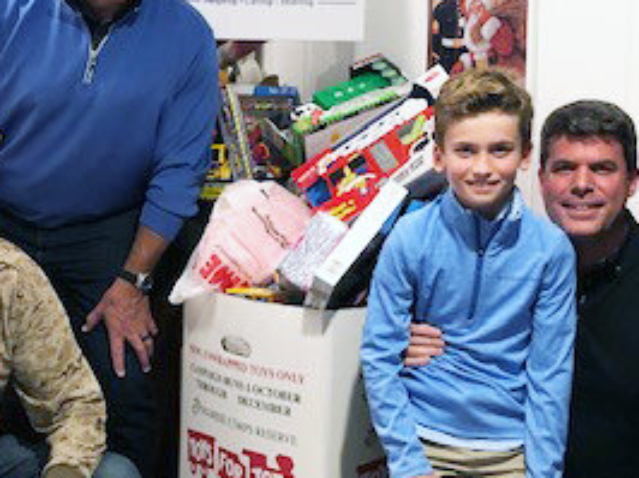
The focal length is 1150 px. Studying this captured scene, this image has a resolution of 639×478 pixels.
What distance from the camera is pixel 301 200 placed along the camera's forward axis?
246 cm

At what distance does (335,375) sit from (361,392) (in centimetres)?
8

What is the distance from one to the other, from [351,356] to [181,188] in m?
0.54

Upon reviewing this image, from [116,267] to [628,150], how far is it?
1067 mm

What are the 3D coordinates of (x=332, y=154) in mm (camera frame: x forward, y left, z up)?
(2432, -26, 177)

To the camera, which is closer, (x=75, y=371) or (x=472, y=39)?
(x=75, y=371)

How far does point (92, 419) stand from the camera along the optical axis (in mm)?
2109

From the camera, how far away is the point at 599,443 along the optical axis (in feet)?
6.80

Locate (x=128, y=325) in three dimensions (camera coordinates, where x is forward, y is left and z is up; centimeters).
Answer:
(240, 40, -18)

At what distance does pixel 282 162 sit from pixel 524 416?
0.95 meters

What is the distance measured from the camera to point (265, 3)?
269 centimetres

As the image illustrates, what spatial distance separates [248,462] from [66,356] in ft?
1.35

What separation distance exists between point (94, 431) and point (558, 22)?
130 centimetres

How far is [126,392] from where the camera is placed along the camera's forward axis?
2446 millimetres

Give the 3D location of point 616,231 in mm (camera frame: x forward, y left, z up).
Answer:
(2090, -525, 13)

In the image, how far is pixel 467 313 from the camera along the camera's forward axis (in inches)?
79.9

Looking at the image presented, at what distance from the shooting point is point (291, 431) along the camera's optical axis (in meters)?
2.15

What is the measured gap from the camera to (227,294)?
226cm

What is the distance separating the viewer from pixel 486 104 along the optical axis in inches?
78.5

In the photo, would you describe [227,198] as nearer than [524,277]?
No
